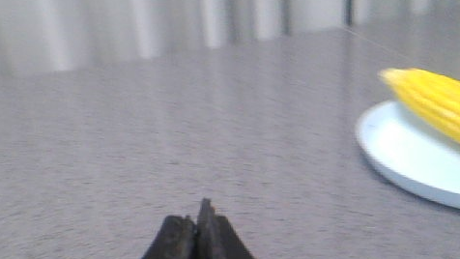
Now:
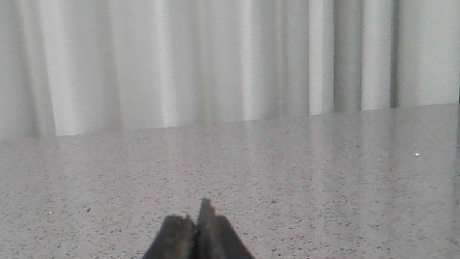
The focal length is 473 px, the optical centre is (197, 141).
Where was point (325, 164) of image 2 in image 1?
[222, 111]
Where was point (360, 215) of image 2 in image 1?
[255, 171]
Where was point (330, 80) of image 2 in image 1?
[224, 11]
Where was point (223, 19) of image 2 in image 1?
out of view
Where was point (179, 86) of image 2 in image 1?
[67, 24]
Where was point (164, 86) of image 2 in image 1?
[51, 25]
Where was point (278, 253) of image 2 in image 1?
hidden
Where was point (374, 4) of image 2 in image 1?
out of view
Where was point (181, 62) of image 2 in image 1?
out of view
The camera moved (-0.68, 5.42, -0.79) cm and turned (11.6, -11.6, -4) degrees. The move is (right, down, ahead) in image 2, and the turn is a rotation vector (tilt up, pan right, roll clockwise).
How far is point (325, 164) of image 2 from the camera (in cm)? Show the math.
Match in image 1: (222, 111)
Lens distortion: small
With the camera's turn undone = (222, 111) rotated by (-11.6, 11.6, 4) degrees = (320, 213)
Shift in y = 213 - 164 = 49 px
Pixels from centre = 213 - 141 = 72 px
Depth = (focal length * move down - pixels from centre * move ahead) / shift = (473 * 5.42 - 72 * (-0.79)) / 49 = (2563.66 - (-56.88)) / 49 = 2620.54 / 49 = 53.5 cm
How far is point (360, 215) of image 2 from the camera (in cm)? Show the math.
Match in image 1: (255, 171)
Lens distortion: small
With the camera's turn undone = (255, 171) rotated by (-11.6, 11.6, 4) degrees = (354, 282)
Shift in y = 282 - 215 = 67 px
Pixels from centre = 282 - 141 = 141 px
Depth = (focal length * move down - pixels from centre * move ahead) / shift = (473 * 5.42 - 141 * (-0.79)) / 67 = (2563.66 - (-111.39)) / 67 = 2675.05 / 67 = 39.9 cm
